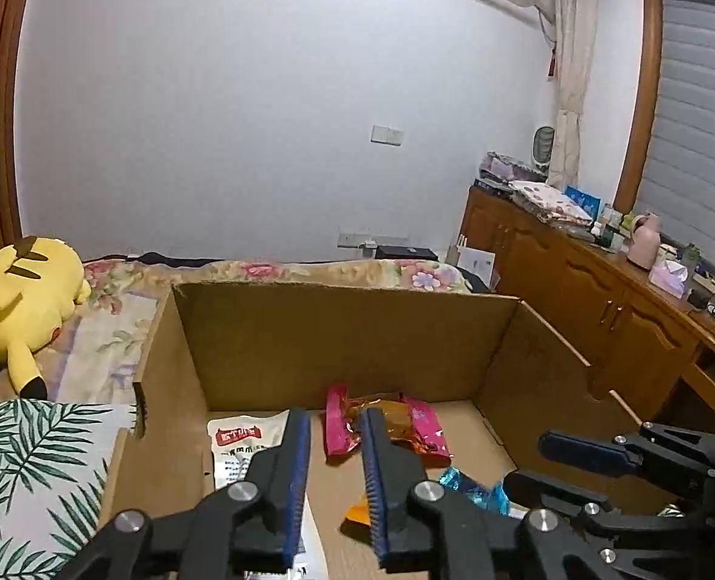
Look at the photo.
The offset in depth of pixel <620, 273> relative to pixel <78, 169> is -0.21 m.
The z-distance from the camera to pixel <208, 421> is 0.28 m.
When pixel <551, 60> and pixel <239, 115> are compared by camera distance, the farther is pixel <551, 60>.
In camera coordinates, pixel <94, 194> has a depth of 1.49 m.
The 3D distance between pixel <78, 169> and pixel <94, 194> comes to 0.16 m.
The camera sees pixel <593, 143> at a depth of 1.64 m.
